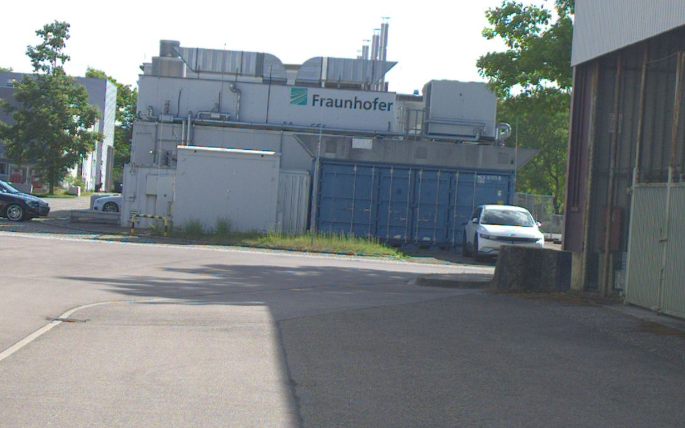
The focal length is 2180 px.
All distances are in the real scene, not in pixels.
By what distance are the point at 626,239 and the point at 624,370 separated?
14172 millimetres

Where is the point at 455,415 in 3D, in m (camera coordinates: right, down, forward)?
(0.81, 1.43, 15.55)

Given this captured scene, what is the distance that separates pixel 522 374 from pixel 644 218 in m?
18.5

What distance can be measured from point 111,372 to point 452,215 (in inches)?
1917

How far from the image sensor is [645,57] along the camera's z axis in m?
37.7

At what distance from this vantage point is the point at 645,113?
37.8 meters

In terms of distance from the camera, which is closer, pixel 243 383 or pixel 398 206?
pixel 243 383

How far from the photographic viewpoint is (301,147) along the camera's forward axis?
71961mm

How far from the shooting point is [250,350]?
20.8m

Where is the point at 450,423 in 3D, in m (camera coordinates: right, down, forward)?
(0.74, 1.42, 14.92)

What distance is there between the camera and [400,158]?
66199mm

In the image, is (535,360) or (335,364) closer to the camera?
(335,364)

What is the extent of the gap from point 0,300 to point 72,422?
13.8 metres

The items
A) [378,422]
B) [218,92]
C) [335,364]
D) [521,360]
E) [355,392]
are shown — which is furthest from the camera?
[218,92]

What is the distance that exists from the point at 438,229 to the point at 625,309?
113ft

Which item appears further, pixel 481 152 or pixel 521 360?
pixel 481 152

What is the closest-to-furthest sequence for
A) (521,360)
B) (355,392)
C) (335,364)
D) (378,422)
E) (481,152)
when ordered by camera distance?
1. (378,422)
2. (355,392)
3. (335,364)
4. (521,360)
5. (481,152)

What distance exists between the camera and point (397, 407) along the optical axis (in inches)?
625

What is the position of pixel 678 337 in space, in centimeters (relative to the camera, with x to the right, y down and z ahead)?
(397, 145, 2589)

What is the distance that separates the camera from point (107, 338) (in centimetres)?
2201

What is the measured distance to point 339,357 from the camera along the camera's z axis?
20.6 meters

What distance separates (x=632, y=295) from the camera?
35825mm

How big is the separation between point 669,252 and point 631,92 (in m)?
7.02
